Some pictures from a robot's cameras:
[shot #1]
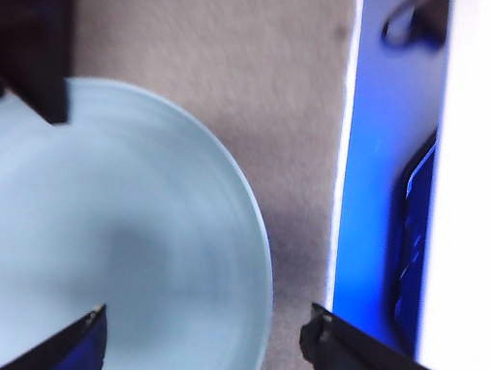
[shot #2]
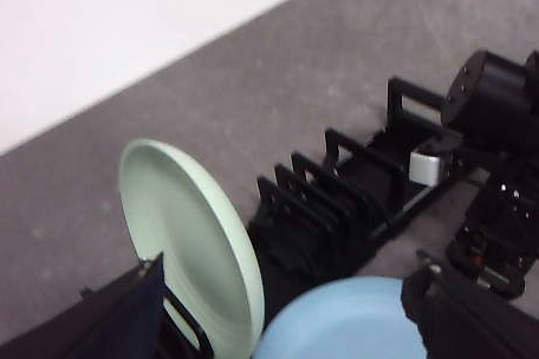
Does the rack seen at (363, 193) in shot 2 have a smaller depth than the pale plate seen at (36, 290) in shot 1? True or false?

false

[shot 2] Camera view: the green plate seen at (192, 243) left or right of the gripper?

left

